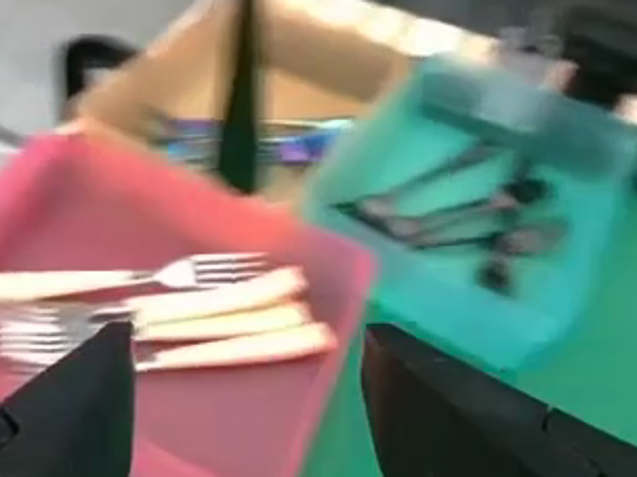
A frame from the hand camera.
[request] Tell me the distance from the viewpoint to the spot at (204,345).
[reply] 43.6cm
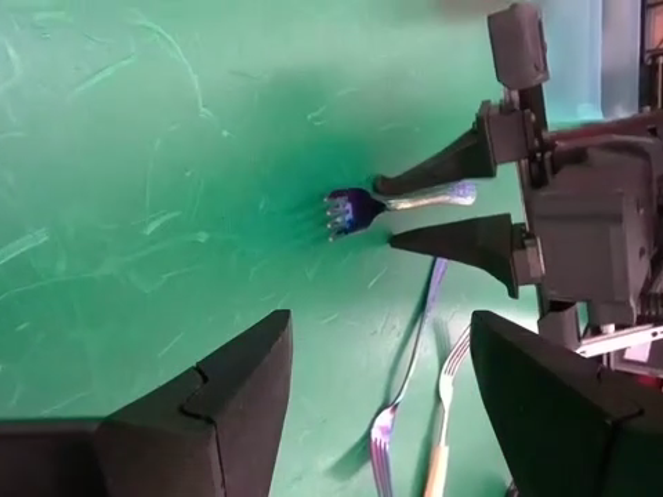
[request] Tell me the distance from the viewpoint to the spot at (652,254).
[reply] 18.6cm
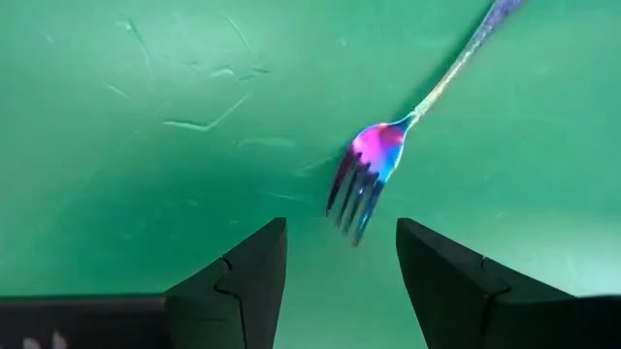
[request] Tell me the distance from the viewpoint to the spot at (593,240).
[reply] 20.7cm
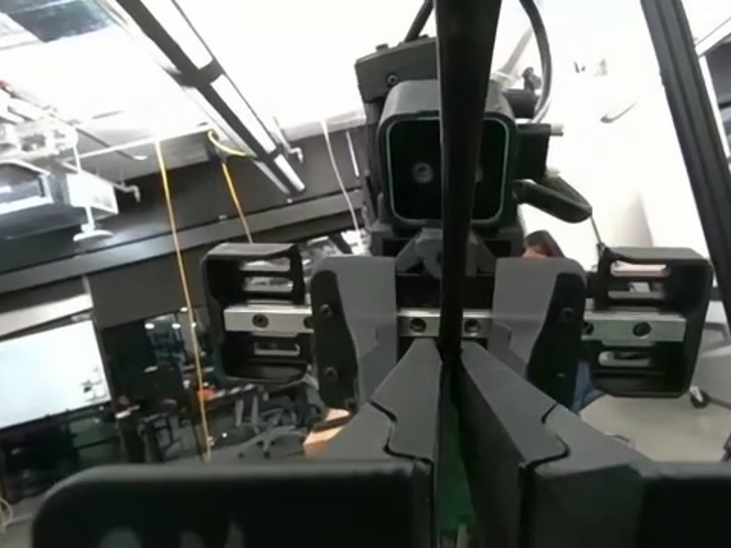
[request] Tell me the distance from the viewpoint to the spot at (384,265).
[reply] 17.3cm
